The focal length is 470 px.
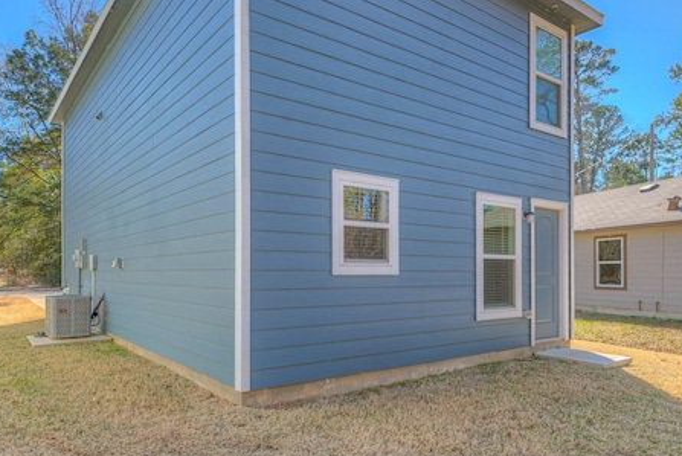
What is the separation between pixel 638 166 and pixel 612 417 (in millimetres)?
28136

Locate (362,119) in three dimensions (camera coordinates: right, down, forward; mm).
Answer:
(194, -1043, 4448)

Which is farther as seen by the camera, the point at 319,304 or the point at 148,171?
the point at 148,171

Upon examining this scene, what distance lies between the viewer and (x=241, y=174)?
3.58 m

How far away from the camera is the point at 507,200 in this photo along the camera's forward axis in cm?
603

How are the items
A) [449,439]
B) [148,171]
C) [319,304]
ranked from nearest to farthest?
[449,439] < [319,304] < [148,171]

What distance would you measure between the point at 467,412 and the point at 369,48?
338 cm

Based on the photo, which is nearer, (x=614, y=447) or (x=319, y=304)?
(x=614, y=447)

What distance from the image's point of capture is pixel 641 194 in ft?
42.8

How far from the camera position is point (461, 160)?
5425 millimetres

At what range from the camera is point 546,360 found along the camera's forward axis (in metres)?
6.07

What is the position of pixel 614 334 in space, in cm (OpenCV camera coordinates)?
(491, 191, 899)

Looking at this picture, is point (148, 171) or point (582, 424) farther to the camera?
point (148, 171)

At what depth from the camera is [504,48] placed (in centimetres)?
602

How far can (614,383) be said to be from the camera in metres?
5.04

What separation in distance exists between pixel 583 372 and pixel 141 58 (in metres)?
6.60

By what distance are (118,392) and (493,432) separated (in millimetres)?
3127

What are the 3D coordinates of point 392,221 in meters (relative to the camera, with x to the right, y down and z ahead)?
(0.50, -0.07, 4.66)

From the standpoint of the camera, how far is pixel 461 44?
5.49 metres

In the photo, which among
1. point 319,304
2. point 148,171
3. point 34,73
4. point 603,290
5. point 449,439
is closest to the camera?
point 449,439

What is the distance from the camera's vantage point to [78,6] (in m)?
18.5

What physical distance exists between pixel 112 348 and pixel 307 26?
5.04 metres

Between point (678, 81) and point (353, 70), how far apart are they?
84.3 ft
